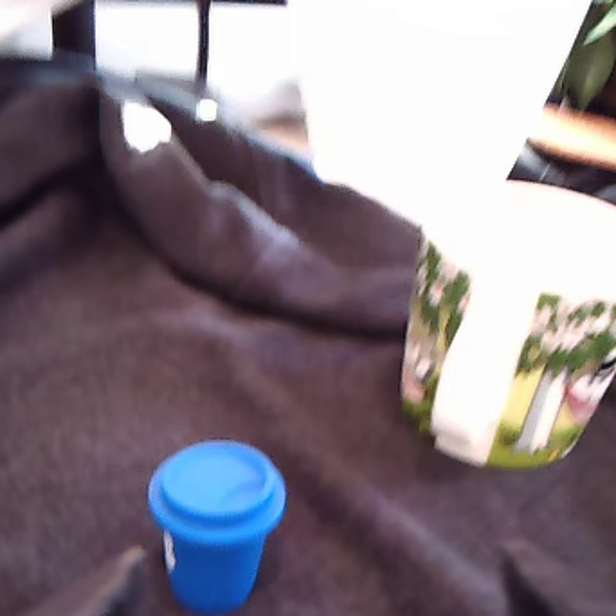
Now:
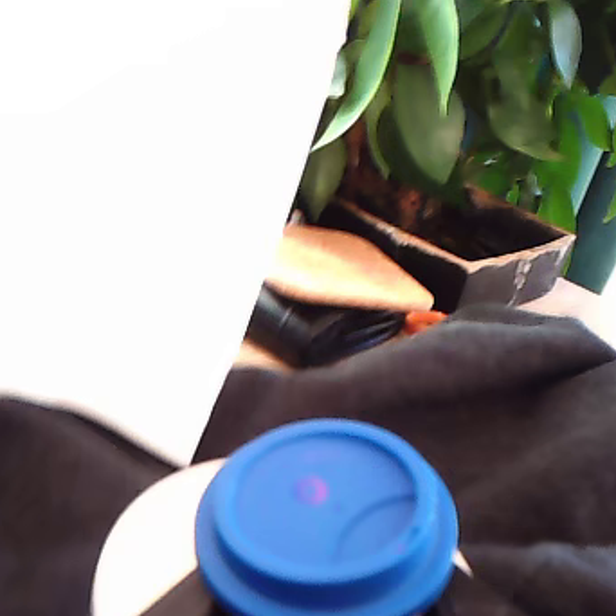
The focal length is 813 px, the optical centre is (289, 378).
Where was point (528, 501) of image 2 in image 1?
out of view
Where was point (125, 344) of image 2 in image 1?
[427, 152]
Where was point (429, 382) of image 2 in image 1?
out of view
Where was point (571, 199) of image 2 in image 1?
out of view
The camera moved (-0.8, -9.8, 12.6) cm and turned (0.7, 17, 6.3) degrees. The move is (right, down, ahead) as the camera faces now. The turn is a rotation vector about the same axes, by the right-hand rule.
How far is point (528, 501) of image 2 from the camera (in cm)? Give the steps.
In image 1: out of view, so can't triangulate
Estimated depth ≈ 30.4 cm
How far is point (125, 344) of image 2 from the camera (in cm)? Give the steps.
In image 1: (427, 152)
Lens distortion: small
Corrected for the turn = (427, 152) rotated by (-0.7, -17, -6.3) degrees = (159, 163)
Shift in y = 163 - 344 = -181 px
Pixels from centre = 163 - 378 = -215 px
Depth = (focal length * move down - pixels from centre * move ahead) / shift = (813 * (-9.8) - (-215) * 12.6) / (-181) = (-7967.4 - (-2709)) / (-181) = -5258.4 / (-181) = 29.1 cm
